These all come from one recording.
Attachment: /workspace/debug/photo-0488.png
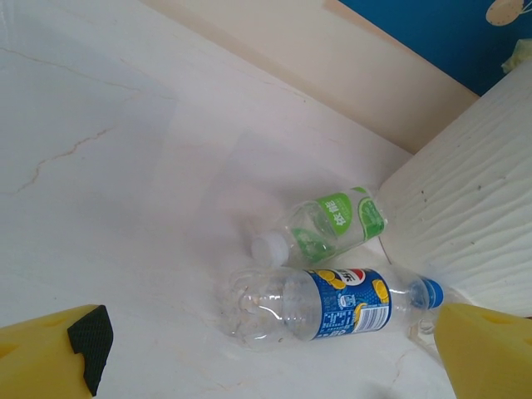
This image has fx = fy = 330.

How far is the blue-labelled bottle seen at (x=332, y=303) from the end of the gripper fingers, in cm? 17.3
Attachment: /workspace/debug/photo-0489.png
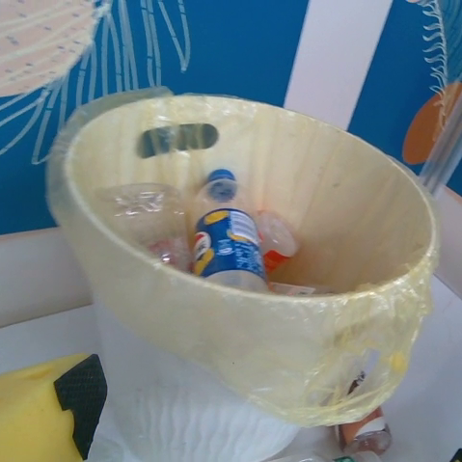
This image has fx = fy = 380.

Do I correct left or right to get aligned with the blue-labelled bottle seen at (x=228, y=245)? left
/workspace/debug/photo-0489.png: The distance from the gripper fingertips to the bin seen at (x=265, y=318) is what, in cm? 9.5
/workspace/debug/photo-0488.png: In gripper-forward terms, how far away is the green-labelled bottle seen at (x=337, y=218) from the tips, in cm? 20.0
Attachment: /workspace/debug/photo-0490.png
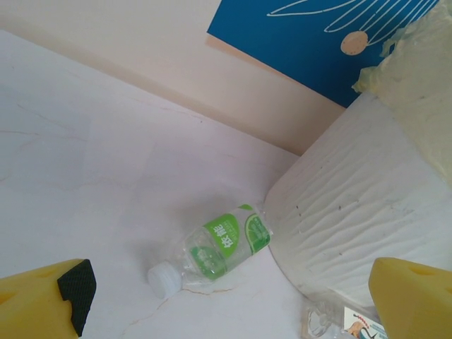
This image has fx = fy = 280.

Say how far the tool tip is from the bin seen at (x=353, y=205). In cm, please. 22.6
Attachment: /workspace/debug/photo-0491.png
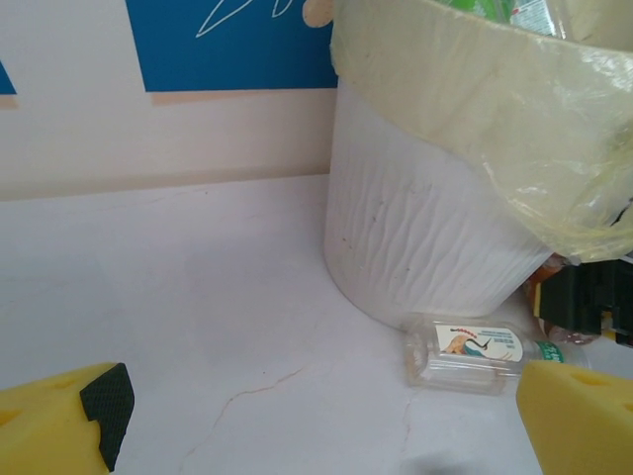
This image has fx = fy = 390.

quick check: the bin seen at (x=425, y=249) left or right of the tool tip right
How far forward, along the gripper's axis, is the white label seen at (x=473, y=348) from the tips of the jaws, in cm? 19.1
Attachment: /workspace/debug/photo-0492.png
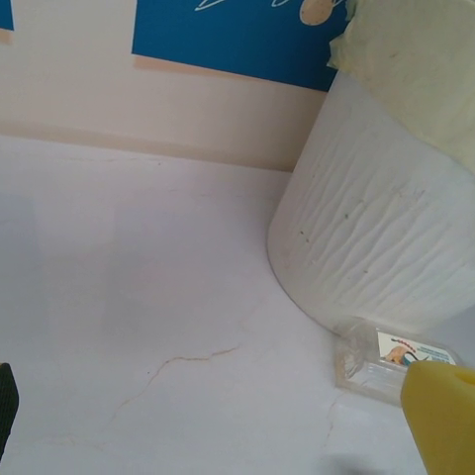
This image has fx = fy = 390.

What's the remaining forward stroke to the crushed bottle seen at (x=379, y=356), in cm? 19.0
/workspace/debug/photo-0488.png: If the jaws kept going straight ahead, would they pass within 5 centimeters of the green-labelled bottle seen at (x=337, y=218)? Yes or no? no
